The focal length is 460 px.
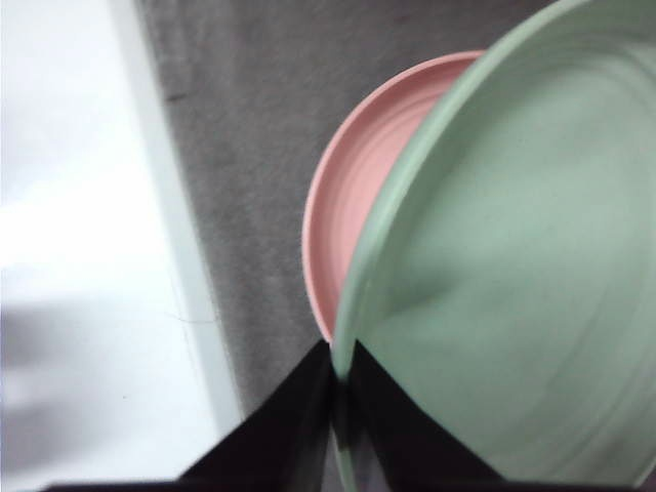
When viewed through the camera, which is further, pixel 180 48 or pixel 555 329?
pixel 180 48

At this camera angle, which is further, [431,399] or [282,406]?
[431,399]

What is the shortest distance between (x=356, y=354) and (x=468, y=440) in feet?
0.269

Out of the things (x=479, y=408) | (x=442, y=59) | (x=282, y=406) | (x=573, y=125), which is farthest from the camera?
(x=442, y=59)

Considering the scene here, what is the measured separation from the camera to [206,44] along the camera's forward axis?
0.839 ft

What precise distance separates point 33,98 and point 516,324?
0.849ft

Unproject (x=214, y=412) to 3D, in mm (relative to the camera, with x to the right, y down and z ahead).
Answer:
(-65, 90, 248)

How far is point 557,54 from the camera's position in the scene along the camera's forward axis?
12.9 cm

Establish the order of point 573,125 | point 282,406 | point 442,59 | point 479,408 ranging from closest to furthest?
1. point 282,406
2. point 573,125
3. point 479,408
4. point 442,59

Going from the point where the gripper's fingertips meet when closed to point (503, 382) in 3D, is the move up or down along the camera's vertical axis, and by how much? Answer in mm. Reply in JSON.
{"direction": "down", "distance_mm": 22}

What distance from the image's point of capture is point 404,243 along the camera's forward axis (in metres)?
0.130

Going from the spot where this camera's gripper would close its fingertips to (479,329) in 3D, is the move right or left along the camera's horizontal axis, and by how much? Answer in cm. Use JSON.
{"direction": "right", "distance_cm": 4.8}

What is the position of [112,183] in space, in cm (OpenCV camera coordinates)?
(-11.9, -3.2, 24.6)

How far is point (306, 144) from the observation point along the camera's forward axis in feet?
0.852

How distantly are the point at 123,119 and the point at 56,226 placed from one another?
6.6 cm

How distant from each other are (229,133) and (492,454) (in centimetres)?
20.0

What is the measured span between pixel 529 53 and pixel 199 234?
0.185m

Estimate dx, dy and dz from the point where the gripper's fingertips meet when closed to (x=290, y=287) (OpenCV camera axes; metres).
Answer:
(-0.026, -0.006, 0.132)

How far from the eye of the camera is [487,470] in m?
0.067

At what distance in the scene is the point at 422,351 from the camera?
0.147 m

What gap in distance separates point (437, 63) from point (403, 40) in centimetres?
4.2

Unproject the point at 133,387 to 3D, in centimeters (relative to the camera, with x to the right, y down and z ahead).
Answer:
(-10.6, 7.5, 24.4)

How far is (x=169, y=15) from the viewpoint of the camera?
10.01 inches

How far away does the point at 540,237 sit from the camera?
158 millimetres

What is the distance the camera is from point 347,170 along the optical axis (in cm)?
25.2

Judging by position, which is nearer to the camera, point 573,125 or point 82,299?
point 573,125

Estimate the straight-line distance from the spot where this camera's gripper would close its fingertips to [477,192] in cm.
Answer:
6.3
